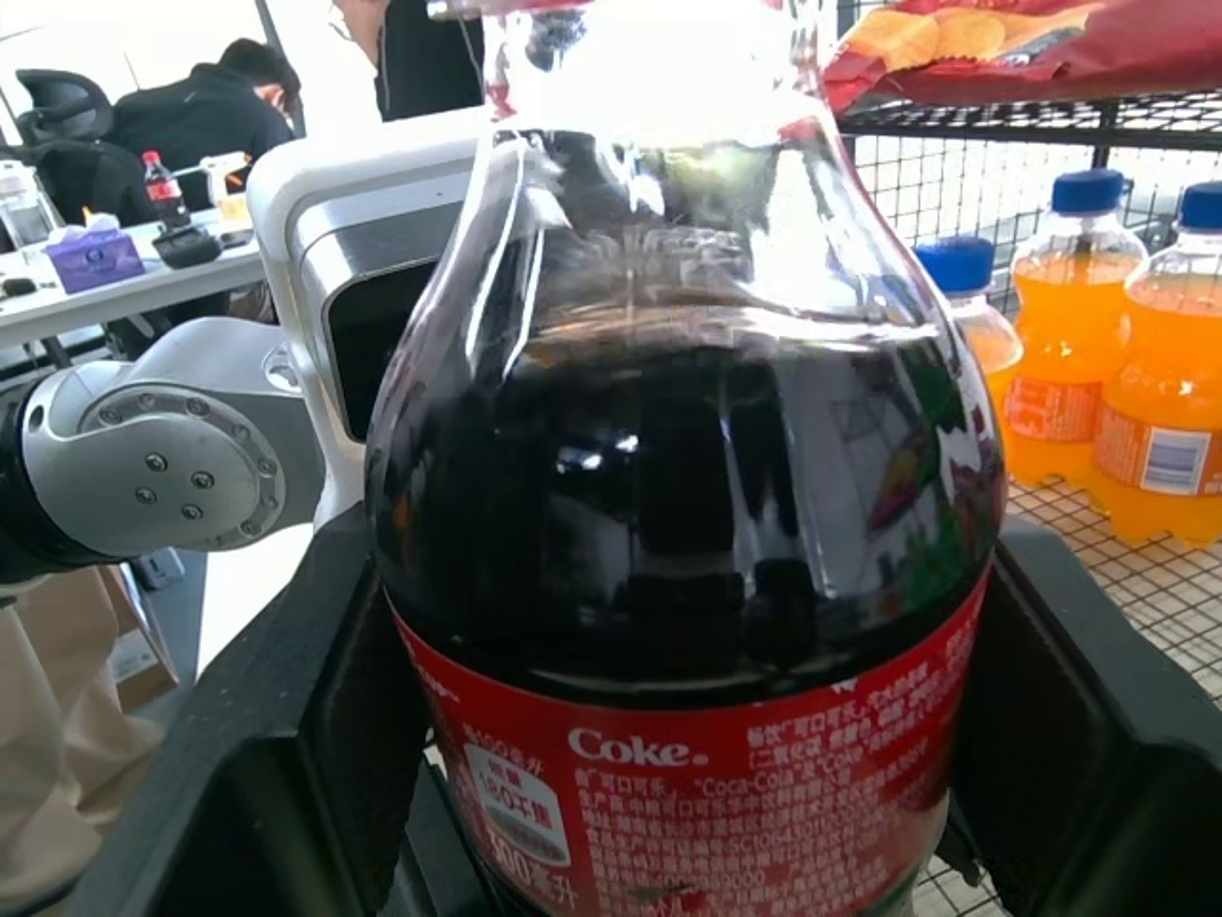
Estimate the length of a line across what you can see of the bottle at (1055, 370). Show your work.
Real span ≈ 15.5 cm
Opposite edges: (1031, 483), (1098, 171)
Apparent span = √((1098 − 1031)² + (483 − 171)²) = 319 px
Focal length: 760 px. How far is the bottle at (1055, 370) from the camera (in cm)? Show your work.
Depth = focal length × real span ÷ apparent span = 760 × 15.5 ÷ 319 = 36.9 cm
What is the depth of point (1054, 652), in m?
0.063
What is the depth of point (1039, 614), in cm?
6.6
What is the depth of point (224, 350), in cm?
20.8
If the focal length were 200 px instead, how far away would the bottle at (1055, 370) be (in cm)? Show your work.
Depth = focal length × real span ÷ apparent span = 200 × 15.5 ÷ 319 = 9.7 cm
